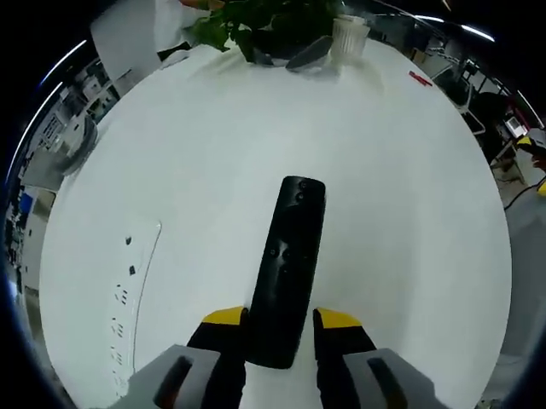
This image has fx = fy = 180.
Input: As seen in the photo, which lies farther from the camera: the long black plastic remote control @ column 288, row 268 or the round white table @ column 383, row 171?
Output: the round white table
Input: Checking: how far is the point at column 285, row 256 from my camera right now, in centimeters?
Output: roughly 11.9 centimeters
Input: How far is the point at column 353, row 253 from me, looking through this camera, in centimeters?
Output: roughly 14.2 centimeters
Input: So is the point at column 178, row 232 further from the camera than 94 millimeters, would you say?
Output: yep
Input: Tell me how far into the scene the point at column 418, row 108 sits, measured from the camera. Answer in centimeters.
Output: roughly 24.0 centimeters
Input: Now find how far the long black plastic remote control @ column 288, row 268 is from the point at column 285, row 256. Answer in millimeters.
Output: roughly 8 millimeters
